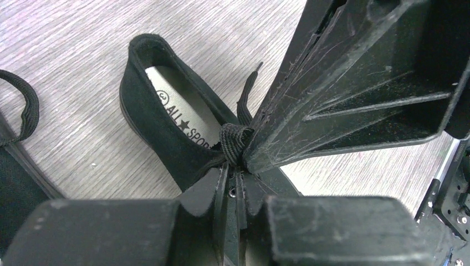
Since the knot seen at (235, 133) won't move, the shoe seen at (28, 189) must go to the right in the image to meet it.
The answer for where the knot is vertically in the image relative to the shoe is up.
